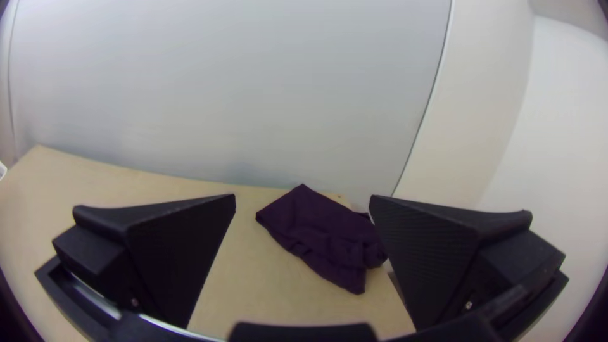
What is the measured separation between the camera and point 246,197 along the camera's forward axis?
51.7cm

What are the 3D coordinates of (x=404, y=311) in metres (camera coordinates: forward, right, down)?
(0.280, 0.184, 0.305)

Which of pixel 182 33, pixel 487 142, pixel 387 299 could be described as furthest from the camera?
pixel 487 142

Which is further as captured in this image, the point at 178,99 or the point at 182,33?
the point at 178,99

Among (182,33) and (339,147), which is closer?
(182,33)

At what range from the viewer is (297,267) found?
1.181ft

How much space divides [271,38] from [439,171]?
667mm

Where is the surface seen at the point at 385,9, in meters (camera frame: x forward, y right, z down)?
(0.503, 0.231, -0.387)

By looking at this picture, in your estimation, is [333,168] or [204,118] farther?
[333,168]

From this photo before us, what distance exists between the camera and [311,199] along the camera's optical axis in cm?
49.7

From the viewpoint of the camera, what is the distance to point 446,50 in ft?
1.892

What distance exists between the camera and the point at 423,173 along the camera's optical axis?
27.63 inches

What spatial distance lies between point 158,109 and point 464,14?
983 millimetres

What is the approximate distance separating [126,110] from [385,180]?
35.03 inches

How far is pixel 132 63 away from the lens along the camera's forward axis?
40.4cm

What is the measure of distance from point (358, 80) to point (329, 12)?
208mm

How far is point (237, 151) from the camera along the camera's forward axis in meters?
0.582

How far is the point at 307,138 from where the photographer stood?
62.0 centimetres

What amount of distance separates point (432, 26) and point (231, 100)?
0.675 metres

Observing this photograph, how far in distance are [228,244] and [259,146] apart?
292mm

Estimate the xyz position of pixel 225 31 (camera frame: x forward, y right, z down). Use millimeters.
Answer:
(445, -189, -271)

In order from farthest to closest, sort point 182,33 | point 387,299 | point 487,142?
1. point 487,142
2. point 182,33
3. point 387,299

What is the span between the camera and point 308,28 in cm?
48.8
